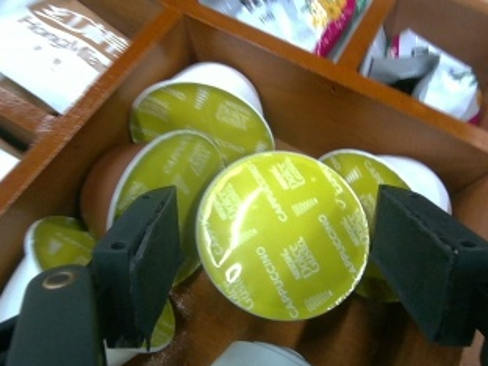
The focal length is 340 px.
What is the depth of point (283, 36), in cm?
13.5
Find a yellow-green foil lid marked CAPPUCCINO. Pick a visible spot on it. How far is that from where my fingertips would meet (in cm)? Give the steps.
Where the fingertips would meet: pixel (273, 210), depth ≈ 11.4 cm
Yellow-green foil lid marked CAPPUCCINO: pixel (282, 229), depth ≈ 10.3 cm
Forward = object depth - fingertip depth = 10.3 - 11.4 = -1.1 cm
Right of the fingertips ≈ 0.2 cm
Down from the fingertips ≈ 0.5 cm
Total distance = sqrt(forward^2 + right^2 + down^2) = sqrt((-1.1)^2 + 0.2^2 + 0.5^2) = 1.2 cm
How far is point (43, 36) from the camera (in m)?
0.123
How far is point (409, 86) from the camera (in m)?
0.124
